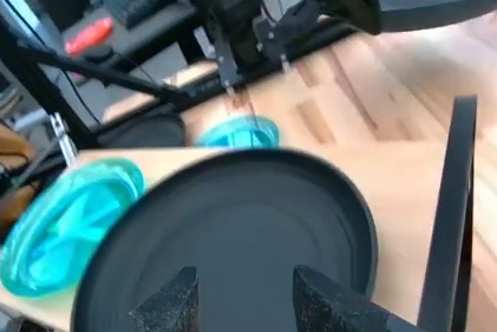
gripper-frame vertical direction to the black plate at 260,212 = down
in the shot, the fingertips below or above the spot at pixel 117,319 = above
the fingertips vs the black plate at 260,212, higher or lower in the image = lower
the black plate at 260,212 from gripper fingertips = 6.0 in
